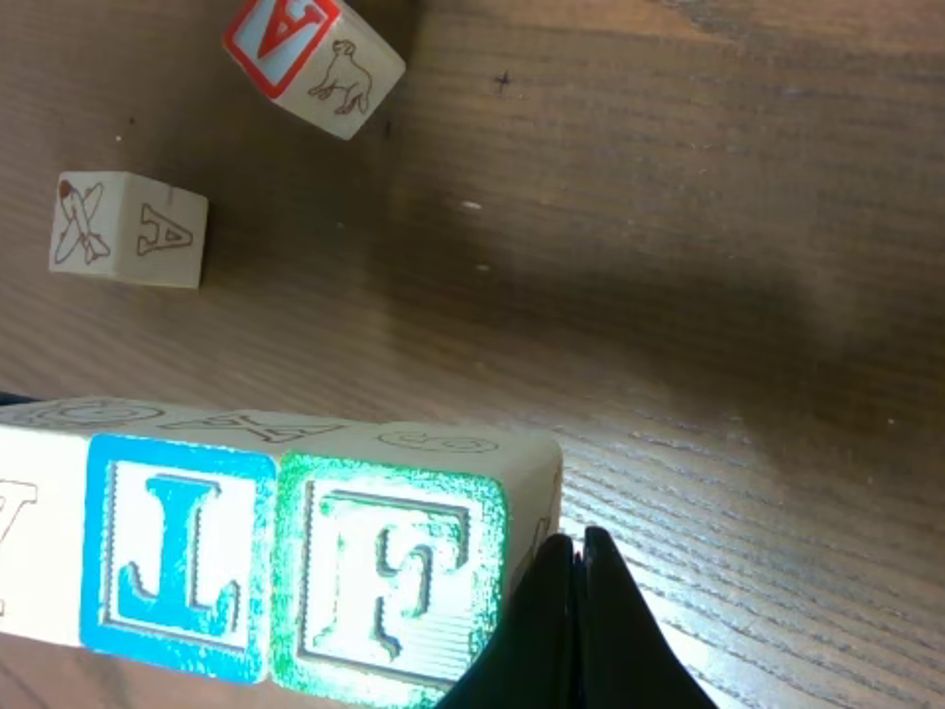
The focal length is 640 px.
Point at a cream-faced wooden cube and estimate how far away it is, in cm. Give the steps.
Location: (128, 219)
Edges: (122, 279), (135, 176)
Size in pixels = sqrt((135 - 122)**2 + (279 - 176)**2) = 104 px
Physical size ~ 3.0 cm
Depth = focal length * physical size / size in pixels = 640 * 3.0 / 104 = 18.5 cm
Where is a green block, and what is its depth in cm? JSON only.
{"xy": [392, 530], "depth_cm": 7.4}
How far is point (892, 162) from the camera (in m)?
0.141
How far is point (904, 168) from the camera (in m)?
0.140
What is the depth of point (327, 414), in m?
0.188
